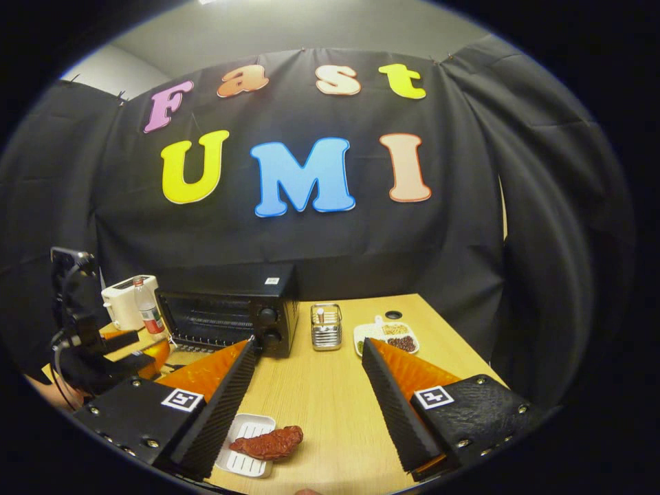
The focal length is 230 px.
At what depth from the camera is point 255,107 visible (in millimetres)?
668

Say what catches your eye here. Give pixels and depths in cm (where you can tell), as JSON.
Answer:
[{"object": "oven", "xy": [227, 313], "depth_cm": 54.4}, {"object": "small white tray", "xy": [256, 467]}]

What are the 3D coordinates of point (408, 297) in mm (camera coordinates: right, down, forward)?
(294, 205, 761)

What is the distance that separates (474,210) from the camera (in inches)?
28.54

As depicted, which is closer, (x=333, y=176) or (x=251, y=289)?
(x=251, y=289)

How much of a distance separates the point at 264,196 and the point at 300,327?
50.1cm

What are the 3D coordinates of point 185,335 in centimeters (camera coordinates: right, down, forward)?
(-36.4, 25.9, 43.4)

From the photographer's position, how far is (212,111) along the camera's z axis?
2.148ft

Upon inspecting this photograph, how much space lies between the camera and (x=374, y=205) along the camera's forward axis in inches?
29.27

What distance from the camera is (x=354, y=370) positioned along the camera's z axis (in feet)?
1.32

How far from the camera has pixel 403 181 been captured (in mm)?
733

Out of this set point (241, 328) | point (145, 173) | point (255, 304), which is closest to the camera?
point (255, 304)

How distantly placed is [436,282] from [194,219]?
960mm

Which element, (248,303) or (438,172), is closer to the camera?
(248,303)

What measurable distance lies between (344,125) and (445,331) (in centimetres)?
82.8

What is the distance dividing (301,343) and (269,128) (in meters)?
0.81

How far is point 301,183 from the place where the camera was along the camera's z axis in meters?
0.72

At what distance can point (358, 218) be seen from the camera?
2.452ft
